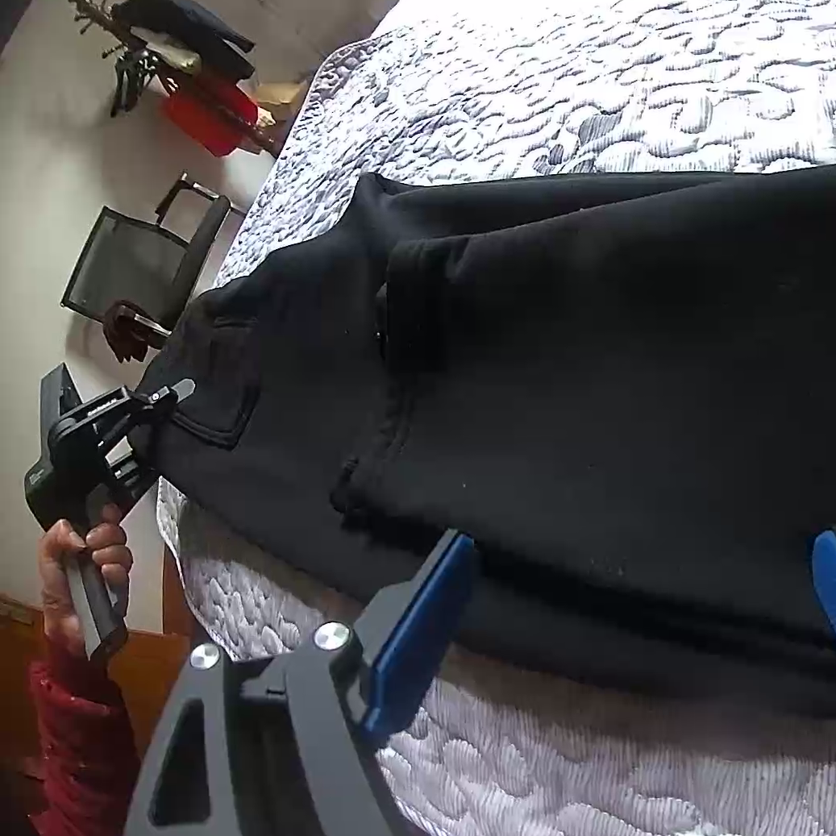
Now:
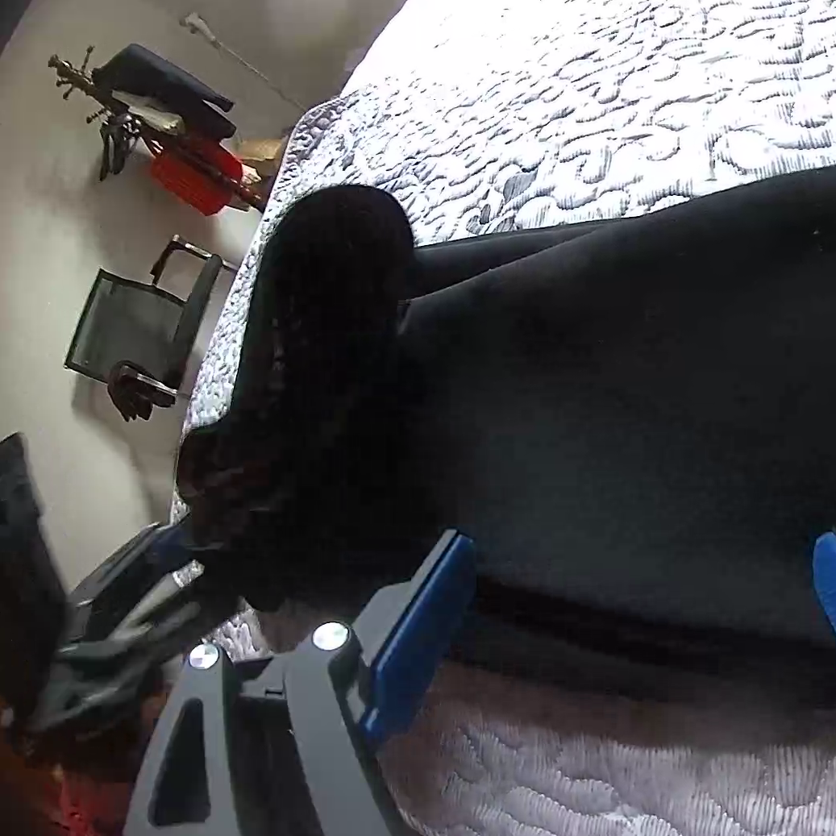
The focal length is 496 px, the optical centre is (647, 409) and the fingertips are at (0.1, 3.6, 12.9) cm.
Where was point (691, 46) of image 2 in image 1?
[794, 10]
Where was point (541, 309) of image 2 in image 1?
[628, 260]
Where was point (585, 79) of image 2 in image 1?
[672, 28]
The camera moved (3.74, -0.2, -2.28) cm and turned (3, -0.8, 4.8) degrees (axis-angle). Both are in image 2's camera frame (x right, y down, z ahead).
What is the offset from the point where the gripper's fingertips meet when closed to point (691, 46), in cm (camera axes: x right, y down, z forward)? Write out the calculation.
In image 1: (794, 10)
Lens distortion: too large to triangulate
Depth ~ 21.7 cm
Right of the camera ~ 2.4 cm
Down from the camera ~ -19.9 cm
Offset = (right, down, depth) - fingertips = (2.4, -19.9, 21.7) - (0.1, 3.6, 12.9) = (2.3, -23.5, 8.8) cm
Between the fingers? no
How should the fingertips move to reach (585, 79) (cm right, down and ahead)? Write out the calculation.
In image 1: (672, 28)
Lens distortion: too large to triangulate
Depth ~ 24.8 cm
Right of the camera ~ -3.7 cm
Down from the camera ~ -19.8 cm
Offset = (right, down, depth) - fingertips = (-3.7, -19.8, 24.8) - (0.1, 3.6, 12.9) = (-3.8, -23.4, 11.9) cm
Between the fingers? no
